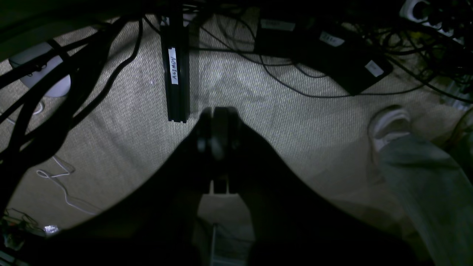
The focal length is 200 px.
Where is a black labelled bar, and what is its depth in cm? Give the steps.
Location: (175, 70)
Edges: (163, 64), (189, 63)
Size in the image = sqrt((189 - 163)^2 + (64 - 63)^2) = 26 px
Real size: about 6.8 cm
Distance = focal length * real size / size in the image = 200 * 6.8 / 26 = 52.3 cm
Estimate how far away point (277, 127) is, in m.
0.703
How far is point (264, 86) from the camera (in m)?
0.614
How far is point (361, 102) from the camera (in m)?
0.625
